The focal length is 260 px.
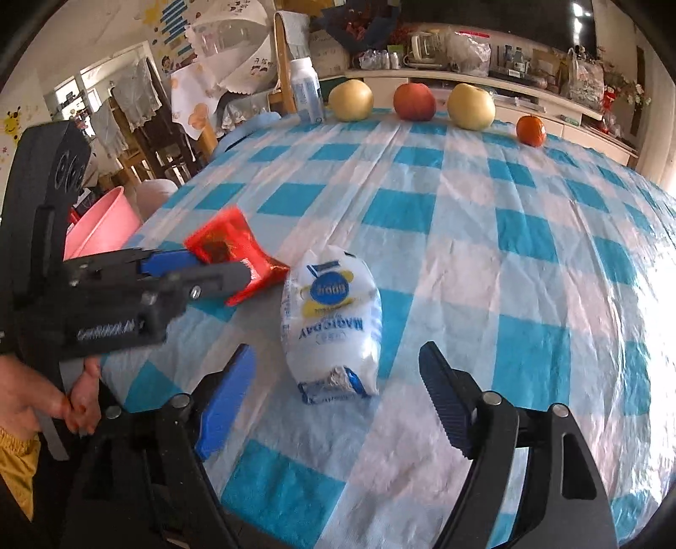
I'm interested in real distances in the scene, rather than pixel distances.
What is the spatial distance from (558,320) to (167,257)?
0.888 feet

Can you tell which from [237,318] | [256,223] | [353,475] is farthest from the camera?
[256,223]

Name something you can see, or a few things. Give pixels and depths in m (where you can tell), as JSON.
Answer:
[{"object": "white MAGICDAY packet", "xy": [332, 325], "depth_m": 0.125}, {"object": "pink bin", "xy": [104, 224]}]

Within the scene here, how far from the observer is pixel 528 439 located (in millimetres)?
55

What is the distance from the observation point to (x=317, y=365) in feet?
0.374

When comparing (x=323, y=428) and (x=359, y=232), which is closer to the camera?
(x=323, y=428)

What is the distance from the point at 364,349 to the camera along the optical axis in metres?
0.117

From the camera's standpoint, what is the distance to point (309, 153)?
0.322 metres

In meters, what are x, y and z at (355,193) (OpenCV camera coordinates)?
(0.015, -0.083, 0.239)

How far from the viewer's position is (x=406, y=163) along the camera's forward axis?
266 millimetres

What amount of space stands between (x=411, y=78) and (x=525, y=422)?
1476 mm

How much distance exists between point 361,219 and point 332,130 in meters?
0.257

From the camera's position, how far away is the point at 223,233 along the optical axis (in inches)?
6.48

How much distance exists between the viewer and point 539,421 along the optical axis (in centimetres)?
5.7

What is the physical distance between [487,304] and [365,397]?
93mm

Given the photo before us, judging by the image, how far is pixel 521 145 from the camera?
281mm

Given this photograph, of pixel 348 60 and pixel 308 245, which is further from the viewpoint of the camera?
pixel 348 60

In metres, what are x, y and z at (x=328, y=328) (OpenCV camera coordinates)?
(-0.006, 0.023, 0.125)
